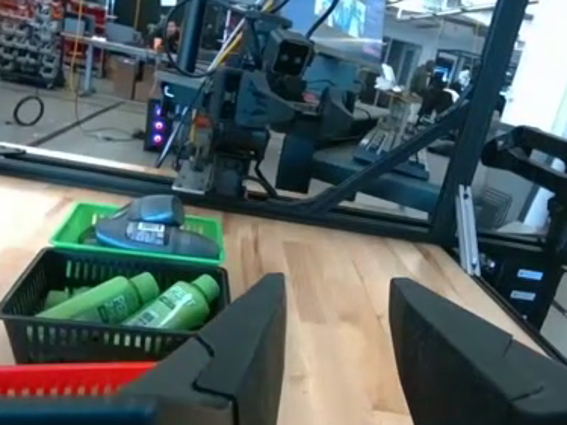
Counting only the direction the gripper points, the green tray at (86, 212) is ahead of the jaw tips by 33 centimeters.
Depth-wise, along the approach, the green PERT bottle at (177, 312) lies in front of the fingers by 20 centimeters.
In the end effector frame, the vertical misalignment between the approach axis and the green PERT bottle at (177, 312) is 13 centimeters down.
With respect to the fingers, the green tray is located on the left.
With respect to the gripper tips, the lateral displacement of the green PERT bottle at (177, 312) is 9 centimeters left.
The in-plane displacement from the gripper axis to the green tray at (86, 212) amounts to 21 centimeters left and 10 centimeters down.
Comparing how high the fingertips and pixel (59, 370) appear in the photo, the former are higher.
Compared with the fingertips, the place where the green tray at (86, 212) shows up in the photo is higher.
